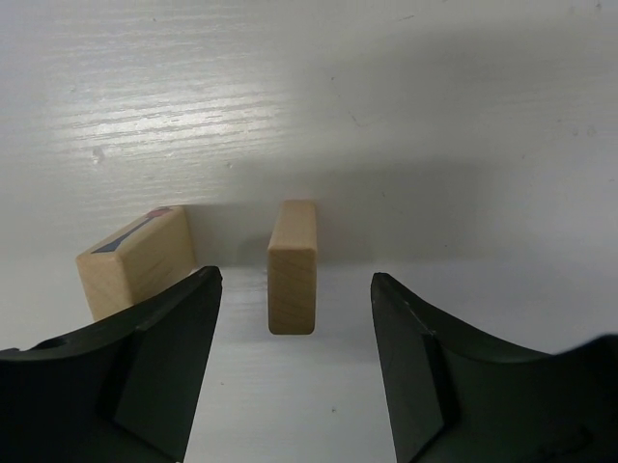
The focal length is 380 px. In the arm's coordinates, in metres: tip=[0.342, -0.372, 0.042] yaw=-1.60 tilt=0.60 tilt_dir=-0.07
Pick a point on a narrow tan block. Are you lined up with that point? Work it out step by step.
Narrow tan block: pixel (292, 242)
Spot straight below the gripper: (293, 277)
Offset right in the picture ≈ 0.000 m
Offset up in the picture ≈ 0.024 m
Picture right, in the arm's axes = (cos(yaw), sin(yaw)) = (cos(-1.60), sin(-1.60)) = (-0.029, -1.000)
Picture up, in the arm's axes = (-sin(yaw), cos(yaw)) = (1.000, -0.029)
Move = offset right × picture right + offset up × picture up = 0.000 × (-0.029, -1.000) + 0.024 × (1.000, -0.029) = (0.024, -0.001) m
New position = tip + move = (0.342, -0.372) + (0.024, -0.001) = (0.366, -0.373) m
Length of the move = √(0.024² + (-0.001)²) = 0.024 m
Lined up (within 0.02 m)? 0.024 ≥ 0.02, so no
